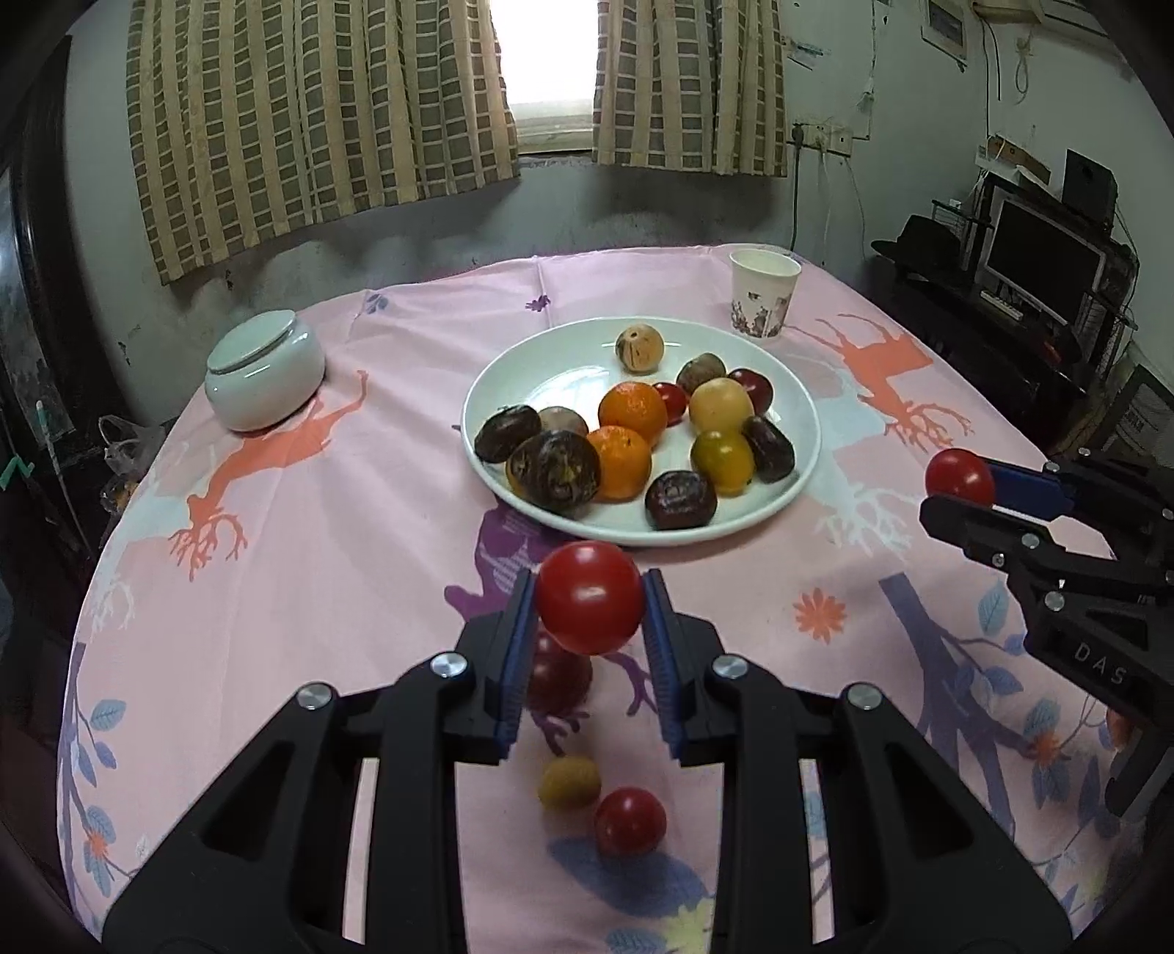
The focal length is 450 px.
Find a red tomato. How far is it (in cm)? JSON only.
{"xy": [588, 594], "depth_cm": 10.7}
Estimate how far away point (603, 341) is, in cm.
39.9
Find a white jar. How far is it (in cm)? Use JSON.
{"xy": [266, 365], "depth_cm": 33.6}
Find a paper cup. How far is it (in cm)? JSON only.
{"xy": [764, 276], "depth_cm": 36.5}
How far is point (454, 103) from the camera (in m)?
0.633
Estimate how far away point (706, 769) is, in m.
0.168
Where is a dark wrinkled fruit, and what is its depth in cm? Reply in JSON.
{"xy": [682, 498], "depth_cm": 25.0}
